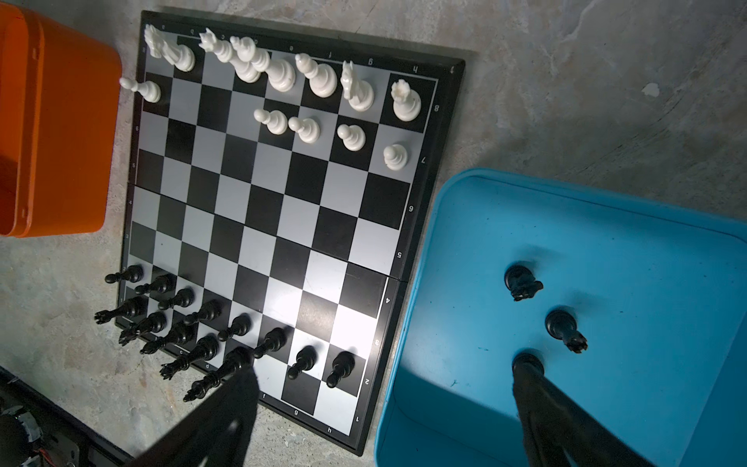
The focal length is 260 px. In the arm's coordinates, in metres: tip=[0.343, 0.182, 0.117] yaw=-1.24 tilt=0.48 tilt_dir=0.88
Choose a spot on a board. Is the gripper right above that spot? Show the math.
Board: at (281, 224)
Where the gripper would land: (405, 321)
Gap right in the picture ≈ -0.107 m
Gap up in the picture ≈ 0.047 m
Picture right, in the arm's axes = (cos(yaw), sin(yaw)) = (cos(-1.24), sin(-1.24)) = (0.325, -0.946)
Picture up, in the arm's axes = (-sin(yaw), cos(yaw)) = (0.946, 0.325)
Move = gap right × picture right + gap up × picture up = -0.107 × (0.325, -0.946) + 0.047 × (0.946, 0.325) = (0.010, 0.116) m
Goal = tip + move = (0.343, 0.182) + (0.010, 0.116) = (0.353, 0.298) m
Length of the move = √(0.010² + 0.116²) = 0.116 m
Lined up (within 0.02 m)? 0.116 ≥ 0.02, so no
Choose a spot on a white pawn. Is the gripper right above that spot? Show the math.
White pawn: at (320, 73)
Where the gripper would land: (405, 321)
Gap right in the picture ≈ -0.062 m
Gap up in the picture ≈ 0.143 m
Picture right, in the arm's axes = (cos(yaw), sin(yaw)) = (cos(-1.24), sin(-1.24)) = (0.325, -0.946)
Picture up, in the arm's axes = (-sin(yaw), cos(yaw)) = (0.946, 0.325)
Move = gap right × picture right + gap up × picture up = -0.062 × (0.325, -0.946) + 0.143 × (0.946, 0.325) = (0.115, 0.105) m
Goal = tip + move = (0.343, 0.182) + (0.115, 0.105) = (0.458, 0.287) m
Length of the move = √(0.115² + 0.105²) = 0.156 m
Lined up (within 0.02 m)? 0.156 ≥ 0.02, so no
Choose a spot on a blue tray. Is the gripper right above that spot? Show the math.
Blue tray: at (642, 265)
Where the gripper would land: (405, 321)
Gap right in the picture ≈ 0.137 m
Gap up in the picture ≈ 0.025 m
Picture right, in the arm's axes = (cos(yaw), sin(yaw)) = (cos(-1.24), sin(-1.24)) = (0.325, -0.946)
Picture up, in the arm's axes = (-sin(yaw), cos(yaw)) = (0.946, 0.325)
Move = gap right × picture right + gap up × picture up = 0.137 × (0.325, -0.946) + 0.025 × (0.946, 0.325) = (0.068, -0.121) m
Goal = tip + move = (0.343, 0.182) + (0.068, -0.121) = (0.411, 0.061) m
Length of the move = √(0.068² + (-0.121)²) = 0.139 m
Lined up (within 0.02 m)? 0.139 ≥ 0.02, so no
